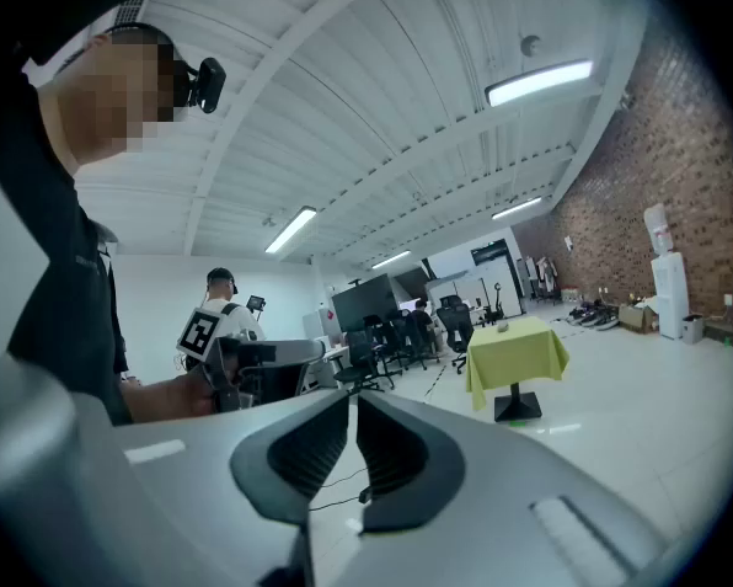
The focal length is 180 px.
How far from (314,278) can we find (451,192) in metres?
3.39

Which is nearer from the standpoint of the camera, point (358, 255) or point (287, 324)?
point (287, 324)

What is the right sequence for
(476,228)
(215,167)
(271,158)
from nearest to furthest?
(215,167) → (271,158) → (476,228)

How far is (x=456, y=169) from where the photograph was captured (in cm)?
241.6

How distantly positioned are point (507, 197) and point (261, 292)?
224.97 inches

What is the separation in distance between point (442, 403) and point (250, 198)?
334.1 cm

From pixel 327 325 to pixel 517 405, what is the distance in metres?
2.99

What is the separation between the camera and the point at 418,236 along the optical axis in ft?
16.52

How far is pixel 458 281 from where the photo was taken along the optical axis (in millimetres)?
5734

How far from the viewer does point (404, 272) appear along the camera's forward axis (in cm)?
591.2

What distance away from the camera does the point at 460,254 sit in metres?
5.57

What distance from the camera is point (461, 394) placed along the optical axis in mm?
1836

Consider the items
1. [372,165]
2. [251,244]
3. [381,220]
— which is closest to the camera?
[372,165]

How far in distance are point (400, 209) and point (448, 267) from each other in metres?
3.29

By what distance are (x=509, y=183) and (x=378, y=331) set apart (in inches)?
167.36

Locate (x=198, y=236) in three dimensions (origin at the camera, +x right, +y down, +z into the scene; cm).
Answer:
(-255.1, -89.4, 216.4)

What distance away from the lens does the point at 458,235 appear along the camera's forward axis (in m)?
4.86

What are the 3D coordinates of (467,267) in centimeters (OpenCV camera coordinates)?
(321.8, -82.9, 549.9)

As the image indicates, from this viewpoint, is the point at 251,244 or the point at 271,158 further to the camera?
the point at 251,244

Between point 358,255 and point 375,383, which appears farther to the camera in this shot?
point 358,255

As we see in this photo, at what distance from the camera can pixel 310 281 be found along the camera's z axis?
4.12 m

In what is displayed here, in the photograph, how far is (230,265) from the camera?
2.82 metres

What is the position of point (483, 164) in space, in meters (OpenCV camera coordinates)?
(1.864, -2.035, 2.340)
